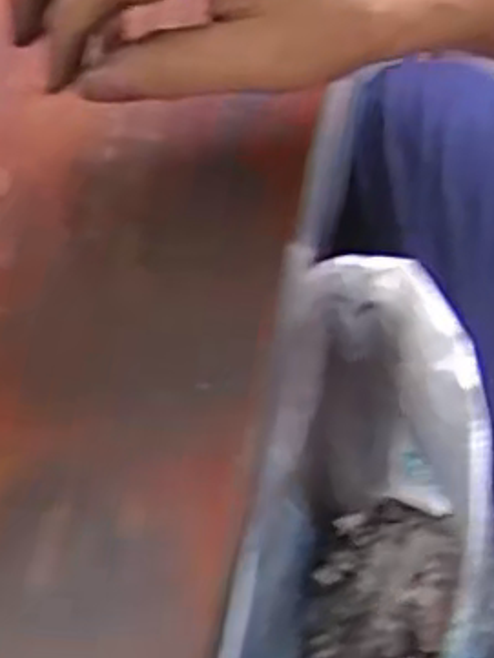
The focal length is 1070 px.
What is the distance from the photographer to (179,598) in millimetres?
344

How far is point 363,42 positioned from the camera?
1.049 ft

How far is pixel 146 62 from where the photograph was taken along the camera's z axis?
316 mm

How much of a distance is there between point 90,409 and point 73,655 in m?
0.072

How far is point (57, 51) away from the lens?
308 millimetres

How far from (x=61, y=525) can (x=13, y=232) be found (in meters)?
0.101

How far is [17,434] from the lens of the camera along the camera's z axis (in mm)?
349

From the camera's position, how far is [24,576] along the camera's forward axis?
0.341m

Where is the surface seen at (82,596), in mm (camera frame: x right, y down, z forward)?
(-50, 79, 341)

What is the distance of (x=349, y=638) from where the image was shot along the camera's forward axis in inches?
40.46

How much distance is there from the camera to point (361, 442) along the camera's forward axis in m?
0.815

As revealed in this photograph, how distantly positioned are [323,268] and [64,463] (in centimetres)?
28.3

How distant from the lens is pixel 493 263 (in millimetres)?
641

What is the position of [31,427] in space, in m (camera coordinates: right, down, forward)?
(-0.068, 0.030, 0.349)

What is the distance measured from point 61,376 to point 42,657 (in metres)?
0.082

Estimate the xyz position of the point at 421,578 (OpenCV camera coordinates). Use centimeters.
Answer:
(16.5, 23.0, 106.2)
